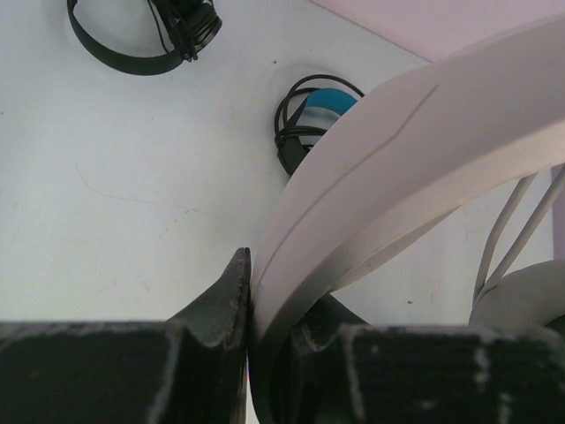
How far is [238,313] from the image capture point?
0.284 ft

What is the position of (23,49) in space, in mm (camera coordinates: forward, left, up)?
(434, 303, 191)

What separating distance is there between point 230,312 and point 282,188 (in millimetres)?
462

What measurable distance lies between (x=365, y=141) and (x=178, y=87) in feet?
1.573

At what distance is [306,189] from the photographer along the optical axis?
89 mm

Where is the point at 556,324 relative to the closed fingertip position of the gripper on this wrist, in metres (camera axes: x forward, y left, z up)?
(0.009, -0.119, -0.029)

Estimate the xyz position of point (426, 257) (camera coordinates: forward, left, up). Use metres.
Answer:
(0.635, -0.240, -0.076)

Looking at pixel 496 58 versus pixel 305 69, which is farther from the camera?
pixel 305 69

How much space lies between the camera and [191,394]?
0.042m

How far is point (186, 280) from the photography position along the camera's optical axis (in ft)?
1.530

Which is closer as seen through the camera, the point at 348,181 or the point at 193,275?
the point at 348,181

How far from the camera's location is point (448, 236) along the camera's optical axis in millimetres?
664

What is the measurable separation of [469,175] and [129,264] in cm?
43.9

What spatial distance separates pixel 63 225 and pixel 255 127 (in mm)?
278

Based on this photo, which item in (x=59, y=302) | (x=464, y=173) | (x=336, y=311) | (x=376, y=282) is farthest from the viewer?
(x=376, y=282)

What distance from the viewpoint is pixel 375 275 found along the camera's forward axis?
0.587m

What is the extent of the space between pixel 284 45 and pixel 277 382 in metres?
0.583

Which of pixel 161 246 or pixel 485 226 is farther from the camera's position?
pixel 485 226

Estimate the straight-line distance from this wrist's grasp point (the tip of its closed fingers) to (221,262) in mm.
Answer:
350

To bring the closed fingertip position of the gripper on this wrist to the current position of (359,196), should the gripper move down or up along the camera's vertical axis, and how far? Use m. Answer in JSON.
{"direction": "up", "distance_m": 0.021}

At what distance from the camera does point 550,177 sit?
2.684ft

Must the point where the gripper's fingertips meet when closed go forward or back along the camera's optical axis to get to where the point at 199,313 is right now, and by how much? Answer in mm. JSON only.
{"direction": "back", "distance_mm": 64}

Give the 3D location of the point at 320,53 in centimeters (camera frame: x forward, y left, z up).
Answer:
(61.7, -6.1, 25.8)

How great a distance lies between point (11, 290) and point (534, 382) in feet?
1.557

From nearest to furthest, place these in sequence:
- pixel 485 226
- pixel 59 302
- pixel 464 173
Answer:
1. pixel 464 173
2. pixel 59 302
3. pixel 485 226

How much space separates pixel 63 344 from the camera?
33 mm

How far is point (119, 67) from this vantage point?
17.24 inches
